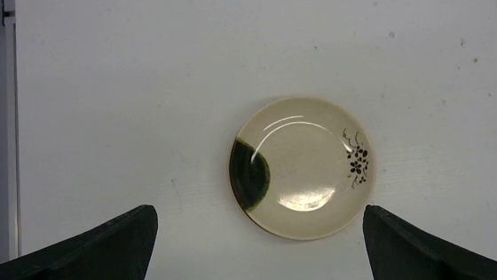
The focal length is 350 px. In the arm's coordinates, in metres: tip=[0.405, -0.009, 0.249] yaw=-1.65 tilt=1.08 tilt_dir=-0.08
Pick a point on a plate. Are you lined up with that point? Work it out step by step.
Plate: at (302, 172)
Spot straight below the gripper: (264, 231)
Error right in the picture ≈ 0.040 m
Error up in the picture ≈ 0.064 m
Picture right, in the arm's axes = (cos(yaw), sin(yaw)) = (cos(-1.65), sin(-1.65)) = (-0.079, -0.997)
Picture up, in the arm's axes = (-sin(yaw), cos(yaw)) = (0.997, -0.079)
Move = error right × picture right + error up × picture up = 0.040 × (-0.079, -0.997) + 0.064 × (0.997, -0.079) = (0.061, -0.045) m
New position = tip + move = (0.405, -0.009) + (0.061, -0.045) = (0.466, -0.054) m
Length of the move = √(0.061² + (-0.045)²) = 0.076 m
Lined up (within 0.02 m)? 0.076 ≥ 0.02, so no
